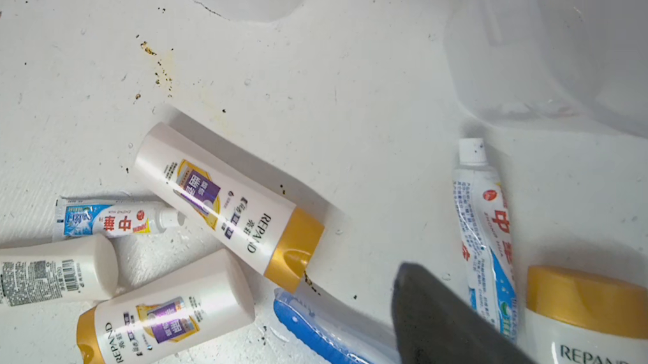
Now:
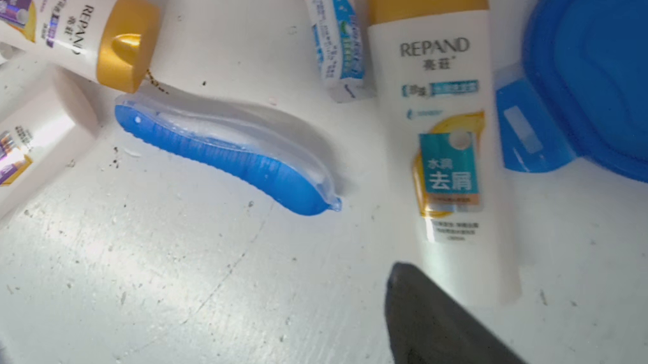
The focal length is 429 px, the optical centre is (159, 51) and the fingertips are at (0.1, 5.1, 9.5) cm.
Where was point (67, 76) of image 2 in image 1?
[236, 261]
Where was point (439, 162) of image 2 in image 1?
out of view
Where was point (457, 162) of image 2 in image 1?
out of view
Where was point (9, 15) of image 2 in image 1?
[196, 201]
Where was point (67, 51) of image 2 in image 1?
[243, 246]
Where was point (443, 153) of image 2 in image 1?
out of view
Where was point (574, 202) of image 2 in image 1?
out of view
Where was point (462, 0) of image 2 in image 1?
[628, 327]
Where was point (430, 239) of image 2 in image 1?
out of view
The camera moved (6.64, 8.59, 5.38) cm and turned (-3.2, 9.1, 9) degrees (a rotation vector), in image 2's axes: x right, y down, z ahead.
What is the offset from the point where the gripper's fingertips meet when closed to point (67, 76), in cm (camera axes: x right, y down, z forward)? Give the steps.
Same point in image 1: (236, 261)
Lens distortion: small, but non-square pixels can throw off triangulation
Estimated depth ≈ 21.8 cm
Right of the camera = (x - centre x) · depth / focal length = (67 - 159) · 21.8 / 429 = -4.7 cm
Down from the camera = (y - centre y) · depth / focal length = (76 - 51) · 21.8 / 429 = 1.3 cm
From the fingertips = (right, down, depth) - fingertips = (-4.7, 1.3, 21.8) - (0.1, 5.1, 9.5) = (-4.8, -3.8, 12.3) cm
Would the fingertips close on that exact spot? no
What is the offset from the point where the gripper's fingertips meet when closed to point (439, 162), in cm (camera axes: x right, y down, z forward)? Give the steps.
Same point in image 1: out of view, so can't triangulate
Estimated depth ≈ 16.0 cm
Right of the camera ≈ 10.4 cm
Down from the camera ≈ 3.8 cm
From the fingertips = (right, down, depth) - fingertips = (10.4, 3.8, 16.0) - (0.1, 5.1, 9.5) = (10.3, -1.3, 6.5) cm
Would the fingertips close on that exact spot? no
